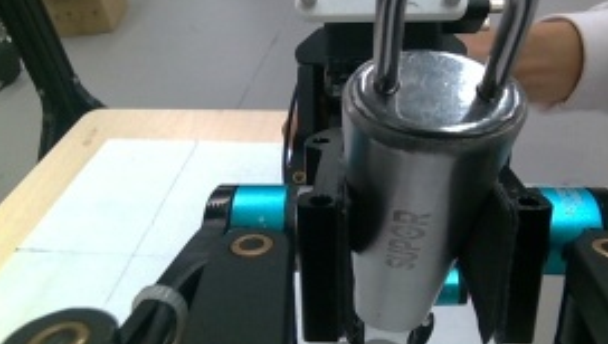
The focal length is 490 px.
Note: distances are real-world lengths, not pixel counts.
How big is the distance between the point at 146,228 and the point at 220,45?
1.873m

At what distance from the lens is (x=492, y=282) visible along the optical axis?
0.271 ft

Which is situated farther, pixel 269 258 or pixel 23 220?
pixel 23 220

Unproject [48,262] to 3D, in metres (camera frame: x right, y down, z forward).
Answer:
(-0.258, 0.091, 0.528)

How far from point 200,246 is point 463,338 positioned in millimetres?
382

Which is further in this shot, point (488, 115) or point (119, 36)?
point (119, 36)

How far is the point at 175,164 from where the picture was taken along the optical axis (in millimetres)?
631

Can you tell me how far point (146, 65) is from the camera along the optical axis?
86.34 inches

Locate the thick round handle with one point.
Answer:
(430, 170)

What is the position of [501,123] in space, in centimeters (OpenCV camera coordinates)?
(3.0, -0.7, 7.1)

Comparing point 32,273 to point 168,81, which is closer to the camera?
point 32,273

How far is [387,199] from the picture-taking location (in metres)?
0.082

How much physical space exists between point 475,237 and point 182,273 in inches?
2.06

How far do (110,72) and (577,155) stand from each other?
1.896 metres

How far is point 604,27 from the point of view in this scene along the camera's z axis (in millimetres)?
267

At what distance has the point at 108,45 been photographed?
93.77 inches

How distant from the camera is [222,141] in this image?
0.656 meters

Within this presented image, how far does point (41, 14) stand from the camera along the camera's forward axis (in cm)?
128.3
